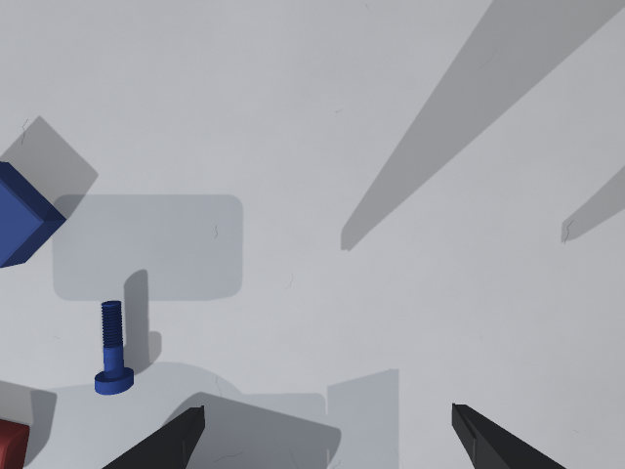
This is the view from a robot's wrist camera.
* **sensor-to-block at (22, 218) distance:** 15.7 centimetres
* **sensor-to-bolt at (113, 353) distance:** 16.7 centimetres
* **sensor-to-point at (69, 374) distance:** 17.9 centimetres
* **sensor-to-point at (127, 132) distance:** 17.0 centimetres
